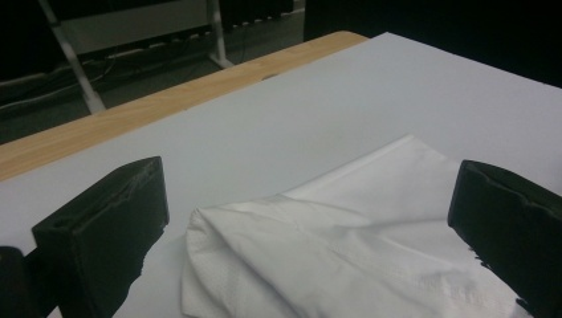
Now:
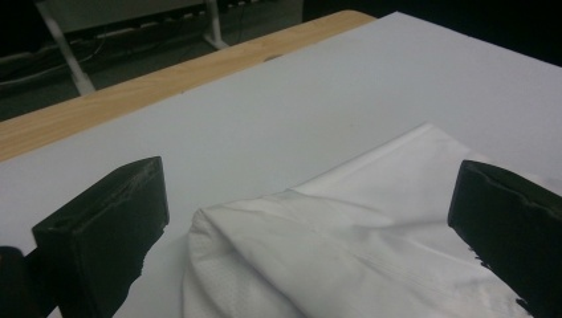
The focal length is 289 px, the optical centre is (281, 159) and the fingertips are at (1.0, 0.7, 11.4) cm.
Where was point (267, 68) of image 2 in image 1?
[264, 86]
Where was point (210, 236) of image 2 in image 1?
[205, 232]
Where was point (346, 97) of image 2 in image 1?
[336, 112]
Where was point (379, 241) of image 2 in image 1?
[356, 239]
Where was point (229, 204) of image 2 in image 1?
[223, 206]
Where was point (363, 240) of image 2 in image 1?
[342, 238]
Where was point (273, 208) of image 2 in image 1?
[262, 210]
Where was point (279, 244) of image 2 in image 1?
[266, 240]
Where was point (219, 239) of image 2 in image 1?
[213, 234]
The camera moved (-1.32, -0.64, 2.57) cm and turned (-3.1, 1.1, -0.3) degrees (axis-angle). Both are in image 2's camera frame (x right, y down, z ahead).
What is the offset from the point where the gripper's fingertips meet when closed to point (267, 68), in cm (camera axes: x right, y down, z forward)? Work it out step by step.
Match in image 1: (264, 86)
Lens distortion: small
Corrected for the turn = (264, 86) rotated by (3.1, -1.1, 0.3) degrees = (259, 69)
Parallax in x = 259 − 267 = -8 px, too small to triangulate
Estimated depth ≈ 34.6 cm
Right of the camera = (x − centre x) × depth / focal length = (267 − 281) × 34.6 / 289 = -1.7 cm
Down from the camera = (y − centre y) × depth / focal length = (68 − 159) × 34.6 / 289 = -10.9 cm
From the fingertips = (right, down, depth) − fingertips = (-1.7, -10.9, 34.6) − (1.0, 0.7, 11.4) = (-2.7, -11.6, 23.2) cm
If I closed now, would that point be between the fingertips? no
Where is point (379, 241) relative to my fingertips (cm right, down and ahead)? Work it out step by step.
Match in image 1: (356, 239)
Lens distortion: small
Corrected for the turn = (356, 239) rotated by (3.1, -1.1, 0.3) degrees = (349, 222)
Parallax in x = 349 − 379 = -30 px
Pixels from centre = 349 − 281 = 68 px
Depth = (focal length × move right − pixels from centre × move ahead) / parallax = (289 × (-1.32) − 68 × 2.57) / (-30) = (-381.48 − 174.76) / (-30) = -556.24 / (-30) = 18.5 cm
Right of the camera = (x − centre x) × depth / focal length = (379 − 281) × 18.5 / 289 = 6.3 cm
Down from the camera = (y − centre y) × depth / focal length = (241 − 159) × 18.5 / 289 = 5.2 cm
From the fingertips = (right, down, depth) − fingertips = (6.3, 5.2, 18.5) − (1.0, 0.7, 11.4) = (5.3, 4.5, 7.1) cm
If I closed now, would that point be between the fingertips? no
